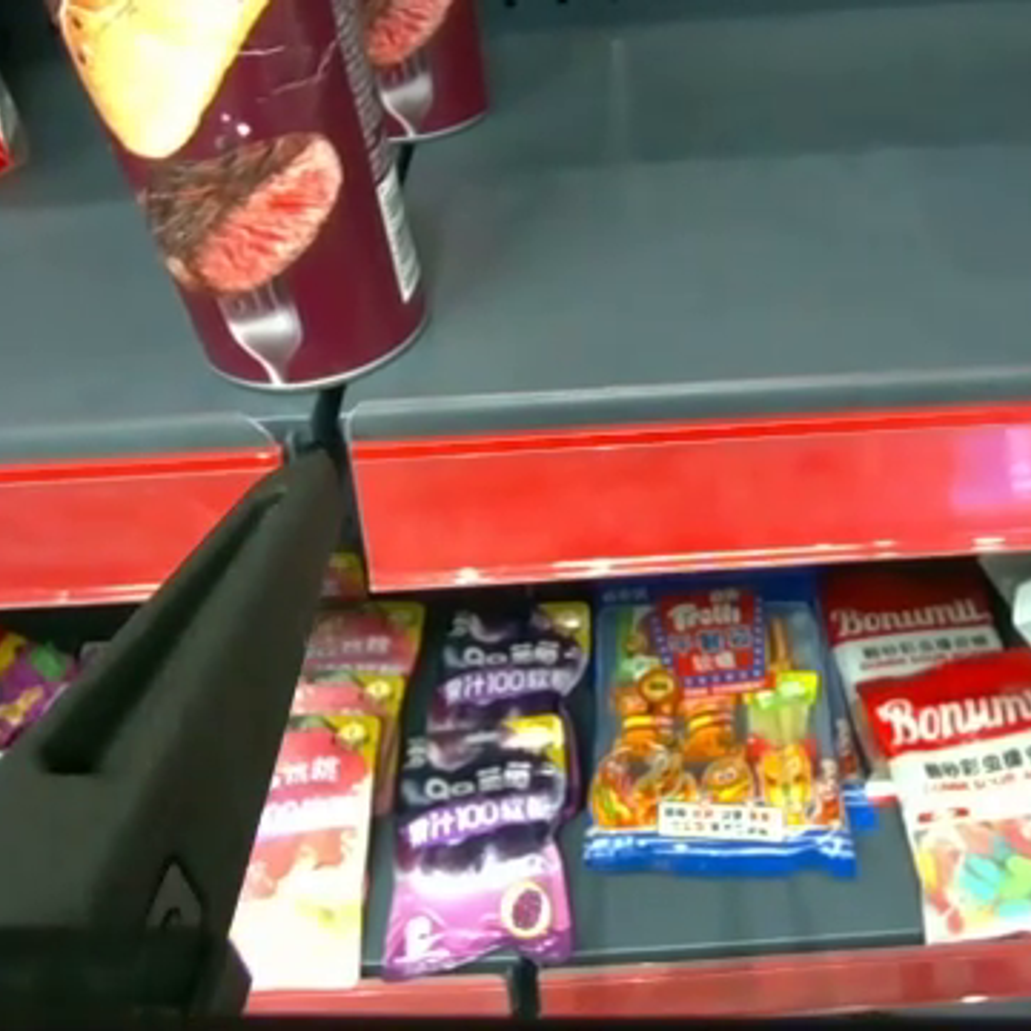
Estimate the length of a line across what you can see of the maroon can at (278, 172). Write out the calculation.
Real size ≈ 6.4 cm
Edges: (140, 204), (392, 147)
Apparent size = √((392 - 140)² + (204 - 147)²) = 258 px
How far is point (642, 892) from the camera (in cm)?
56.8
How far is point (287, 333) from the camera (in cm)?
25.0
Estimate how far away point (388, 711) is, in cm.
63.8
